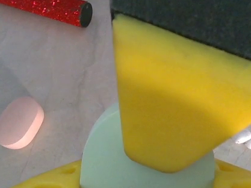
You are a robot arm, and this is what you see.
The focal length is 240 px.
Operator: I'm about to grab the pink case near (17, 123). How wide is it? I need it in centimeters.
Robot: 4.5 centimeters
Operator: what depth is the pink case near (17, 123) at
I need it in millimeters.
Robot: About 261 millimeters.
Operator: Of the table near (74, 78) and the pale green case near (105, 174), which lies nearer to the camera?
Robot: Closer: the pale green case
